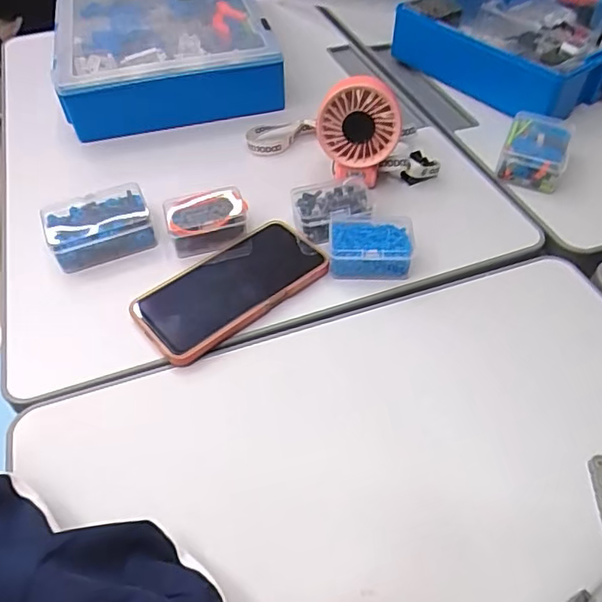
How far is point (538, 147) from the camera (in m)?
0.56
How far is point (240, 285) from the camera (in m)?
0.47
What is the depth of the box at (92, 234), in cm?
51.1
